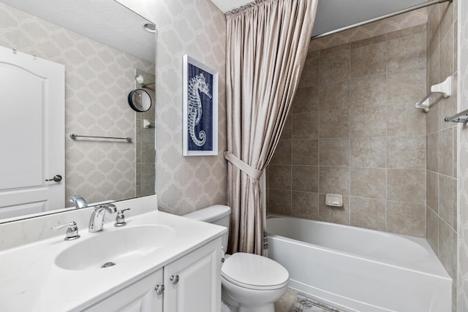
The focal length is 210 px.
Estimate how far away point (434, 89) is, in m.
1.307
